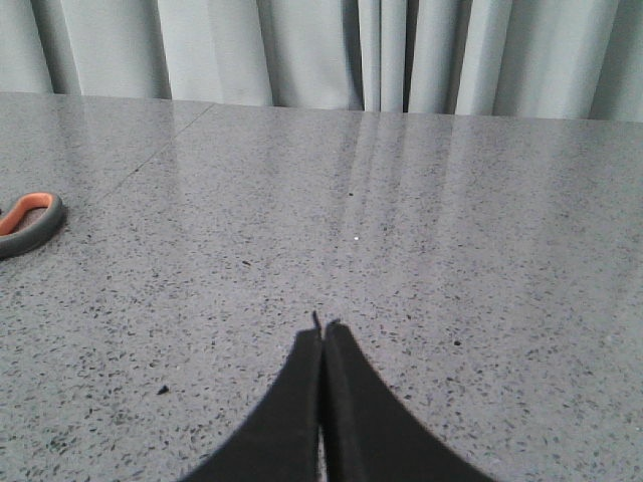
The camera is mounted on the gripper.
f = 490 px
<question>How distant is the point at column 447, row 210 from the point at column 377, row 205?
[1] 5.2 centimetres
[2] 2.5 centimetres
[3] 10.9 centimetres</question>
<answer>[1]</answer>
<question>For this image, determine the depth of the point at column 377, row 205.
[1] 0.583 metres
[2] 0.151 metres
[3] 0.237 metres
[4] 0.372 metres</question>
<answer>[4]</answer>
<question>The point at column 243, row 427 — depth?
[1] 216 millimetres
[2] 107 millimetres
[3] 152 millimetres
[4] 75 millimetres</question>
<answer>[4]</answer>
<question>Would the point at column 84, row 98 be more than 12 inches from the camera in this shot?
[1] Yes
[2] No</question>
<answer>[1]</answer>
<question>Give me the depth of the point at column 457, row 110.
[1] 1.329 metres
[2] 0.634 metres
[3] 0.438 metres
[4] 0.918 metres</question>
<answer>[2]</answer>
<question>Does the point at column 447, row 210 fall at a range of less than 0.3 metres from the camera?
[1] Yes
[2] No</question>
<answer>[2]</answer>
